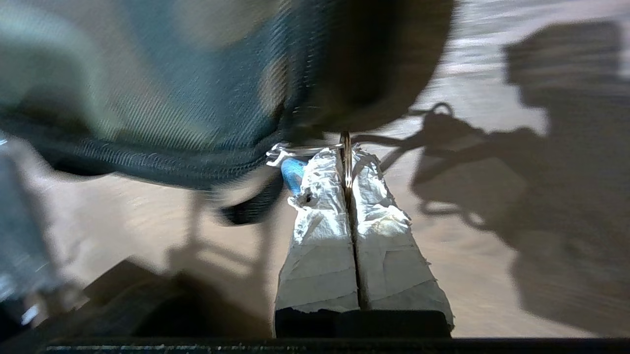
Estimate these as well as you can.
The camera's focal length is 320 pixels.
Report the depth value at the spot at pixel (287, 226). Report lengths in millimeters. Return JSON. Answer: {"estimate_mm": 338}
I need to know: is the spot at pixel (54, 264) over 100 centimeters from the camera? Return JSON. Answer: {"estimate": false}
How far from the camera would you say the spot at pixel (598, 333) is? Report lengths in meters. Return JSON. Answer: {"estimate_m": 0.248}
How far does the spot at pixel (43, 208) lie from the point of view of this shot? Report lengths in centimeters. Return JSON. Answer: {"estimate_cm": 53.5}
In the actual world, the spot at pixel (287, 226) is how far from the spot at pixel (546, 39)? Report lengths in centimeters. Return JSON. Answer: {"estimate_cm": 26.6}
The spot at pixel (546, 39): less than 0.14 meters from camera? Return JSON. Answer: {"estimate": false}
